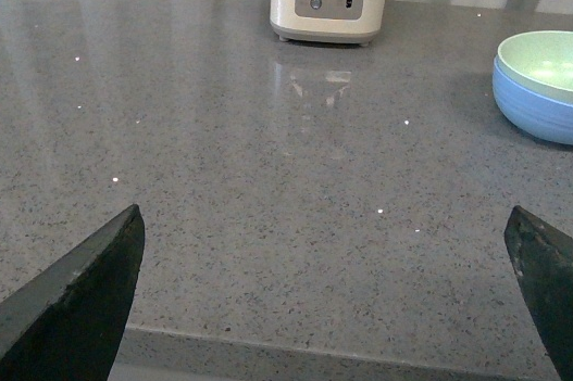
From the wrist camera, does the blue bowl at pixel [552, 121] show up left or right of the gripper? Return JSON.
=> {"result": "right"}
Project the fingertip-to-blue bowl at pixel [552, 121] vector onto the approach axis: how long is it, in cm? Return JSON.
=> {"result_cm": 24.2}
